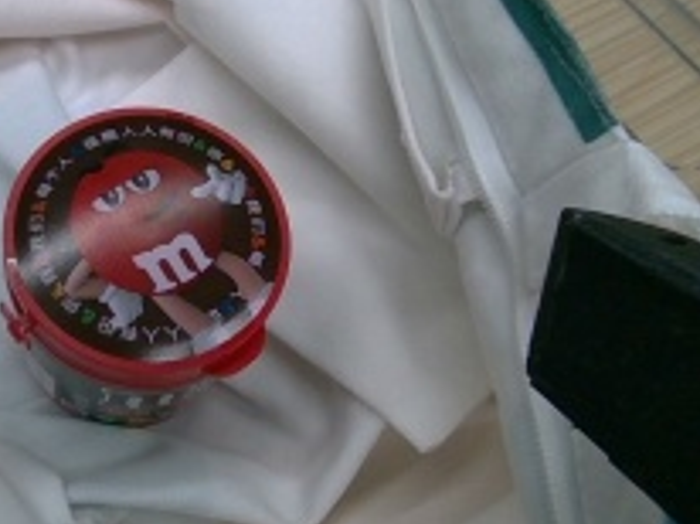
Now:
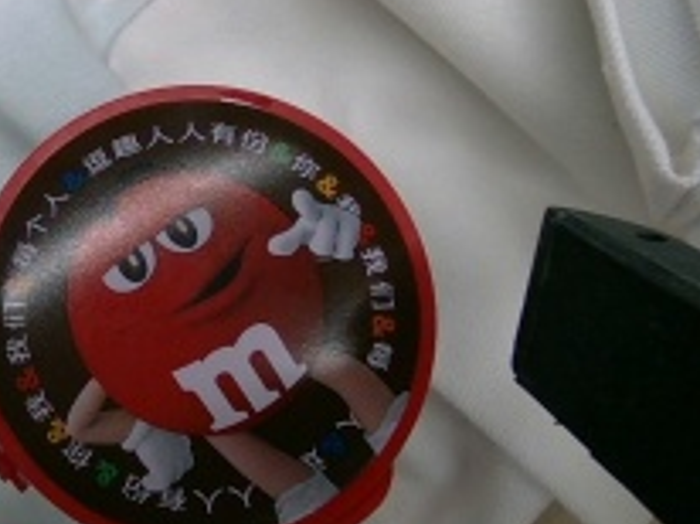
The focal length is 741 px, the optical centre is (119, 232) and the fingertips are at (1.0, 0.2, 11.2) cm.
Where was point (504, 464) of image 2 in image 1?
[354, 405]
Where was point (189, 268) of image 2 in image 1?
[144, 200]
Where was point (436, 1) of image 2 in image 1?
[305, 103]
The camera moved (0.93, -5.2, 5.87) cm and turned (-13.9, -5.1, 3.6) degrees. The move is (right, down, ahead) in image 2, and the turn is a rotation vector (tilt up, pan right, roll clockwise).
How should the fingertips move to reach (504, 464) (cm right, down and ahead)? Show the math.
In image 1: (354, 405)
Lens distortion: small
Without the rotation = (354, 405) rotated by (13.9, 5.1, -3.6) degrees = (427, 208)
Parallax in y = 208 - 464 = -256 px
Pixels from centre = 208 - 232 = -24 px
Depth = (focal length * move down - pixels from centre * move ahead) / parallax = (741 * (-5.2) - (-24) * 5.87) / (-256) = (-3853.2 - (-140.88)) / (-256) = -3712.32 / (-256) = 14.5 cm
Right of the camera = (x - centre x) * depth / focal length = (504 - 119) * 14.5 / 741 = 7.5 cm
Down from the camera = (y - centre y) * depth / focal length = (464 - 232) * 14.5 / 741 = 4.5 cm
Offset = (right, down, depth) - fingertips = (7.5, 4.5, 14.5) - (1.0, 0.2, 11.2) = (6.5, 4.3, 3.3) cm
If I closed now, would that point be between the fingertips? no
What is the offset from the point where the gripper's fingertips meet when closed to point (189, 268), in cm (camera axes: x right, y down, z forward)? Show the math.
In image 1: (144, 200)
Lens distortion: small
Without the rotation = (144, 200) rotated by (13.9, 5.1, -3.6) degrees = (205, 10)
Parallax in y = 10 - 268 = -258 px
Pixels from centre = 10 - 232 = -222 px
Depth = (focal length * move down - pixels from centre * move ahead) / parallax = (741 * (-5.2) - (-222) * 5.87) / (-258) = (-3853.2 - (-1303.14)) / (-258) = -2550.06 / (-258) = 9.9 cm
Right of the camera = (x - centre x) * depth / focal length = (189 - 119) * 9.9 / 741 = 0.9 cm
Down from the camera = (y - centre y) * depth / focal length = (268 - 232) * 9.9 / 741 = 0.5 cm
Offset = (right, down, depth) - fingertips = (0.9, 0.5, 9.9) - (1.0, 0.2, 11.2) = (-0.1, 0.3, -1.3) cm
If I closed now, would that point be between the fingertips? yes
